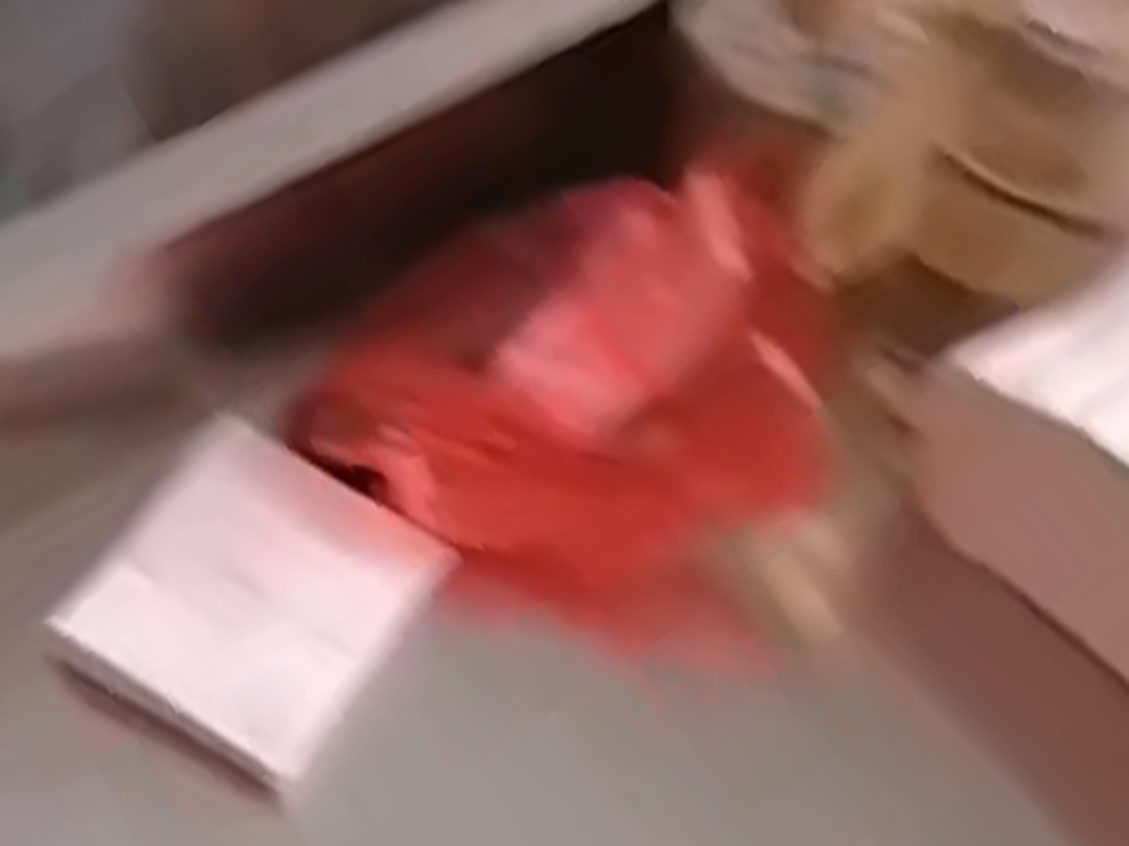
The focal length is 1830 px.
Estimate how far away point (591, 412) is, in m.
0.547
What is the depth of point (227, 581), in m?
0.578
